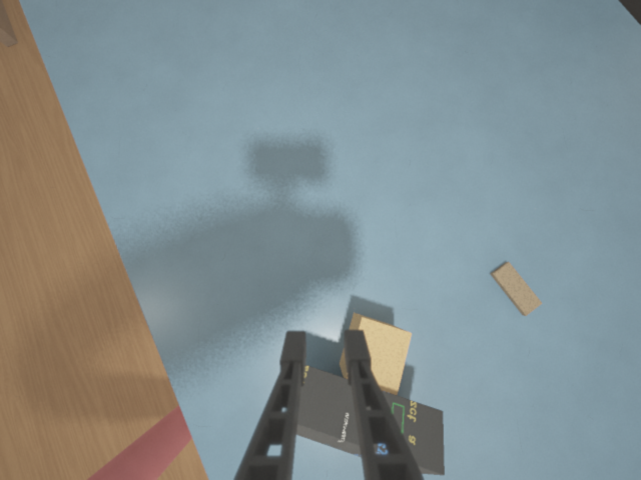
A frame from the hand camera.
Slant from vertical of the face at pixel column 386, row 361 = 90°
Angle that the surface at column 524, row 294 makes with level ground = 0°
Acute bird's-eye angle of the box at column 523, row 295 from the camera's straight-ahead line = 37°
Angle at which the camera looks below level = 79°
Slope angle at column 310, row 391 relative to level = 29°
